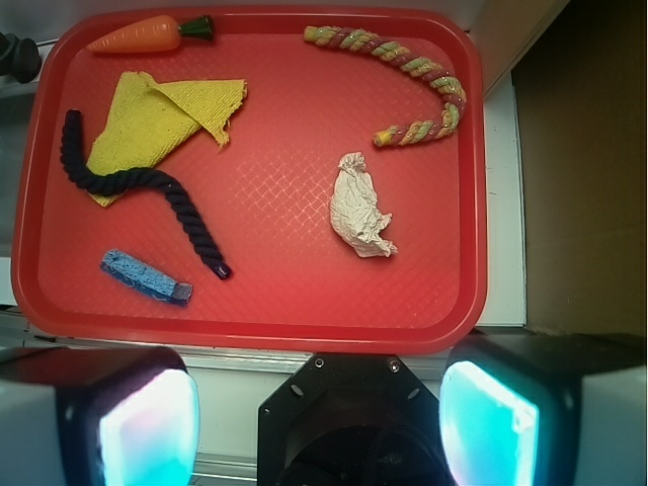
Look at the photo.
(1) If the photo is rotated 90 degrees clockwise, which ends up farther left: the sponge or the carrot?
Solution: the sponge
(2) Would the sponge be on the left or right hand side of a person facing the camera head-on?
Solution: right
